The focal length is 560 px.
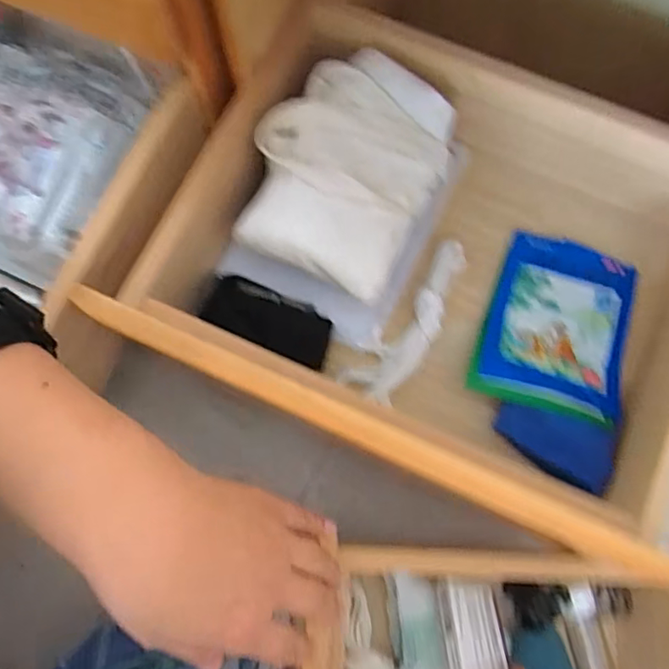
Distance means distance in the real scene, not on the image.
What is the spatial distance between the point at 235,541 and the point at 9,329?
0.13m

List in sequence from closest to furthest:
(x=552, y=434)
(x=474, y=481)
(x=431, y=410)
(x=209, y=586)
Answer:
(x=209, y=586), (x=474, y=481), (x=552, y=434), (x=431, y=410)

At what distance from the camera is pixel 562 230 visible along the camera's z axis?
50.2 cm

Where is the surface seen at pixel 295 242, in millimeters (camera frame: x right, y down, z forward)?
(-29, -69, 425)

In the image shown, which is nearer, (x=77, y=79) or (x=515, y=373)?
(x=515, y=373)

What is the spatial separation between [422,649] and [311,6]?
0.52m

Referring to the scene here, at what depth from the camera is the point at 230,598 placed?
0.25 metres

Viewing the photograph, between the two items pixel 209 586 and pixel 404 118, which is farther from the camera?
pixel 404 118

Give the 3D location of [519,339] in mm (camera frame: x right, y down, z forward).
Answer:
(152, 4, 451)

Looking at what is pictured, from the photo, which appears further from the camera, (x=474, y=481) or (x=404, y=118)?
(x=404, y=118)

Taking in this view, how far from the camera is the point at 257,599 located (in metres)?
0.26

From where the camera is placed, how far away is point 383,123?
0.43 meters

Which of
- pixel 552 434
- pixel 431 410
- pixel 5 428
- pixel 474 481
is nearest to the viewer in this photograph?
pixel 5 428

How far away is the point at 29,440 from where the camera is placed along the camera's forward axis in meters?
0.21

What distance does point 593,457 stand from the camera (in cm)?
39.8

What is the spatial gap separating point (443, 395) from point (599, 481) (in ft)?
0.44

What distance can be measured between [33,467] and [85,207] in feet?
1.01

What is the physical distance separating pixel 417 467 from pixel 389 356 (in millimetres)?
147

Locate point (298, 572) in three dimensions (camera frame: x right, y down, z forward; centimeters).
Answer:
(-1.8, 12.3, 28.9)

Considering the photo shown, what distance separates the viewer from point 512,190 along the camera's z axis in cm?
50.4

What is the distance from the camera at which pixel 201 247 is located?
0.45 m

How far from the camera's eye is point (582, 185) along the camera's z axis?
0.48m

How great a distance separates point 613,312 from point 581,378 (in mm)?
71
